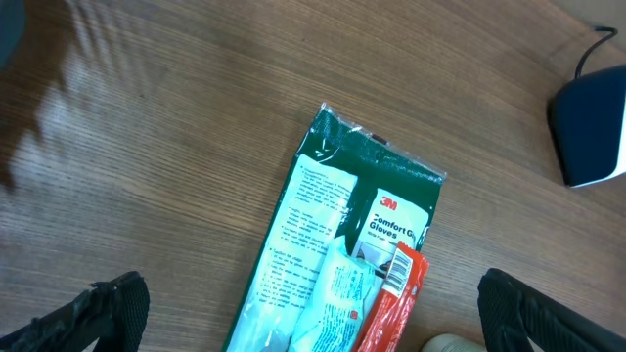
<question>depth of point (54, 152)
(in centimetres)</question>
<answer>21 centimetres</answer>
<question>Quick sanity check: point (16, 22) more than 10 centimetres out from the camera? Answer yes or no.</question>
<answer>yes</answer>
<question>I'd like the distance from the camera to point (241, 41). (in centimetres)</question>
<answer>26 centimetres</answer>
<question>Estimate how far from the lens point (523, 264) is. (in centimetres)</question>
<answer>33 centimetres</answer>
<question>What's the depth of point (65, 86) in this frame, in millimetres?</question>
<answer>215 millimetres</answer>
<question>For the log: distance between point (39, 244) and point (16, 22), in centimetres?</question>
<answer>15 centimetres</answer>
